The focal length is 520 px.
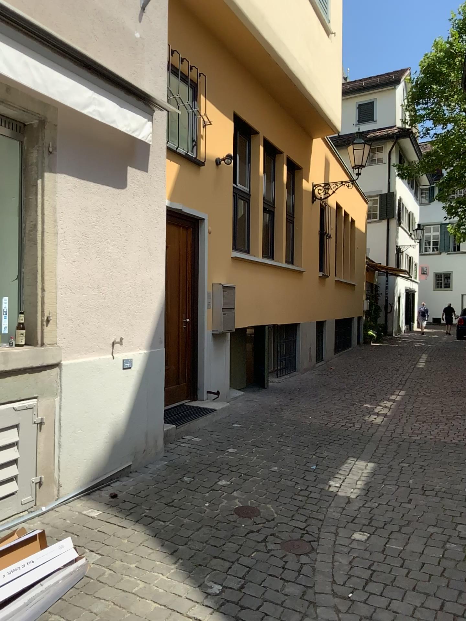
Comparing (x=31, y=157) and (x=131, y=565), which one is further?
(x=31, y=157)

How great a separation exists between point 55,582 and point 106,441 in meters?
1.65

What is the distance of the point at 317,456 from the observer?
4.96 metres

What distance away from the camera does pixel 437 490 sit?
4094mm

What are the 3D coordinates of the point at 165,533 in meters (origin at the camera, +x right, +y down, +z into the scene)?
(-0.43, 1.40, 3.23)

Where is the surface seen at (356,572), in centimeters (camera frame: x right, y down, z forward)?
(69, 148, 290)

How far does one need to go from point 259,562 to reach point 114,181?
2.90m

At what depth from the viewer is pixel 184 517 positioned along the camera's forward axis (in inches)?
137

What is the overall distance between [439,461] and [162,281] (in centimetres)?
305

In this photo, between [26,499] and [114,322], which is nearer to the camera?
[26,499]

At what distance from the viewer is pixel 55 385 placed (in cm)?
357

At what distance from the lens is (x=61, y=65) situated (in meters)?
3.31

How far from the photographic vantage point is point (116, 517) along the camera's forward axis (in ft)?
11.2

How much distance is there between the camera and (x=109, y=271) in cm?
405

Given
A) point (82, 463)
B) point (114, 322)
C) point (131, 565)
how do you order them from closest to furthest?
point (131, 565) < point (82, 463) < point (114, 322)

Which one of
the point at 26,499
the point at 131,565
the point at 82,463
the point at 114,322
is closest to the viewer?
the point at 131,565

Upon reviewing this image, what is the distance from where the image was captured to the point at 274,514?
11.9 ft

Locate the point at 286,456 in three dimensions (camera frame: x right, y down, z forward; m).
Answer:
(0.49, 1.39, 4.89)

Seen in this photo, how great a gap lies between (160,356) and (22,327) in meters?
1.35

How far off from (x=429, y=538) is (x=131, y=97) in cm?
382

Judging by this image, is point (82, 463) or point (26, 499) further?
point (82, 463)

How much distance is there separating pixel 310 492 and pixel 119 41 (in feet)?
12.7

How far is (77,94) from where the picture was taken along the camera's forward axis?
343 cm
